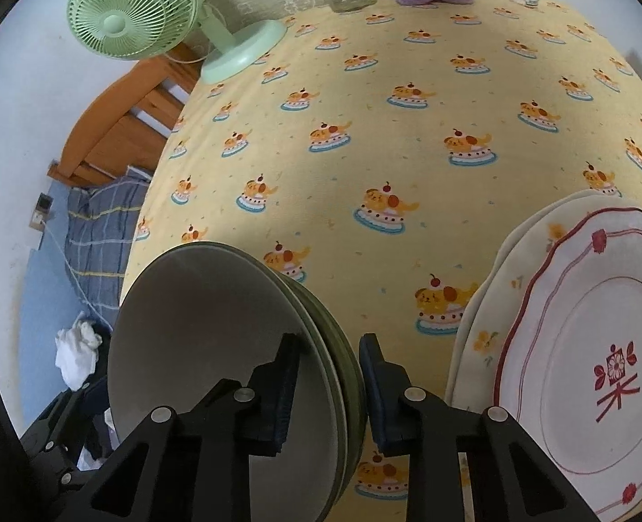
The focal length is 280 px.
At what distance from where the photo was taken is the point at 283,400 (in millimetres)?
77

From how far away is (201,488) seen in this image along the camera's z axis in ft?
0.131

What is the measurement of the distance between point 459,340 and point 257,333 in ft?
0.315

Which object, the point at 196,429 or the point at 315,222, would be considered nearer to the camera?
the point at 196,429

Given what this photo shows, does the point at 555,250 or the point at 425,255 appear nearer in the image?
the point at 555,250

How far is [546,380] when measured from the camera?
92 millimetres

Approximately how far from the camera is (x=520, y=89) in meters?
0.162

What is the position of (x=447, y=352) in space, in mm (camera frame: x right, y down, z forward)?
(74, 53, 142)

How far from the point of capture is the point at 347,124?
21.9 centimetres

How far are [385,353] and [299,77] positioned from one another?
0.987ft

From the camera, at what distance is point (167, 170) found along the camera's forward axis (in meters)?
0.320

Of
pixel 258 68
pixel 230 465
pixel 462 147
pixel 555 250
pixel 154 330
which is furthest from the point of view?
pixel 258 68

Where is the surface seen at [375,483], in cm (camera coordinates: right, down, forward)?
(3.4, 14.2, 13.0)

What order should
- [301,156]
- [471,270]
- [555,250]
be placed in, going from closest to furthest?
[555,250]
[471,270]
[301,156]

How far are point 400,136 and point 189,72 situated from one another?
54.9 centimetres

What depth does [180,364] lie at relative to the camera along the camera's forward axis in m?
0.129

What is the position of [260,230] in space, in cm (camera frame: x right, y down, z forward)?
(-5.0, -2.5, 22.2)

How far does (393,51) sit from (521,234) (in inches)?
9.75

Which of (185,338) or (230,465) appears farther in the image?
(185,338)

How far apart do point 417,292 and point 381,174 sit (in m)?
0.090

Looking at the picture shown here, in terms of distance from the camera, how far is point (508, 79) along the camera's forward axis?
0.553ft

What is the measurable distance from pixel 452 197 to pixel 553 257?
0.088 metres

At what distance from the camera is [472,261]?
150 mm
